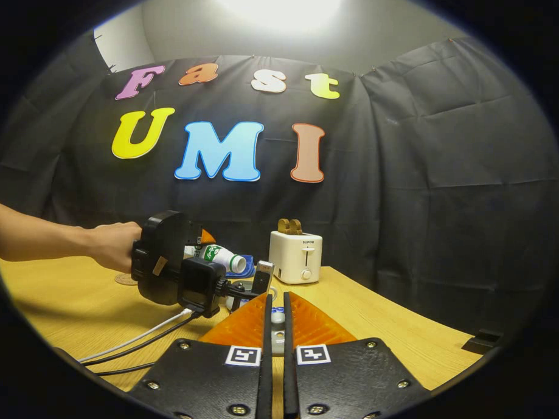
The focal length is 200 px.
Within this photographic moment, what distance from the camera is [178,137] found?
72.3 centimetres

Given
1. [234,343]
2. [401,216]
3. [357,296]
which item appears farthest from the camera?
[401,216]

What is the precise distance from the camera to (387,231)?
0.648m

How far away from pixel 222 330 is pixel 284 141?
83.8 centimetres

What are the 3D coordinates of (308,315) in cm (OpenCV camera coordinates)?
(1.8, 7.2, 9.9)

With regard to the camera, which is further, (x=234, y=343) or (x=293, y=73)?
(x=293, y=73)

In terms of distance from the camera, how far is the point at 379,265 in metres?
0.643

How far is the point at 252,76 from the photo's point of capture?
0.836 m

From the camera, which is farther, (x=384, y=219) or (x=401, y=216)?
(x=384, y=219)

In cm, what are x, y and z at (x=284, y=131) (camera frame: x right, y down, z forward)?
(2.4, -40.4, 81.3)

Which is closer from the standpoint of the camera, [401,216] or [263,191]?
[401,216]

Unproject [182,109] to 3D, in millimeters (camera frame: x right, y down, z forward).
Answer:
(-467, -556, 740)

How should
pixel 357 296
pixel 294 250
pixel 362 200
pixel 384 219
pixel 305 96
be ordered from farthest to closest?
1. pixel 305 96
2. pixel 362 200
3. pixel 384 219
4. pixel 294 250
5. pixel 357 296

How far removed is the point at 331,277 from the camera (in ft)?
2.014

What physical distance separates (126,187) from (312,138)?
2.909 feet

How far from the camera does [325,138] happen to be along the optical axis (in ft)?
2.759

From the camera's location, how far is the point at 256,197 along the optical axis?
2.509 ft

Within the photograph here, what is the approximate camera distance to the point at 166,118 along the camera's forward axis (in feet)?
2.346

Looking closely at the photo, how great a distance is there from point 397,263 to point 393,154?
48.8 centimetres

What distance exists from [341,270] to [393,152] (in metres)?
0.612

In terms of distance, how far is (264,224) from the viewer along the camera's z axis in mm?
766

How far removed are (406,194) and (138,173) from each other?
1.095m

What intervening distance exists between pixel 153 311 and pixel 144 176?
664 mm
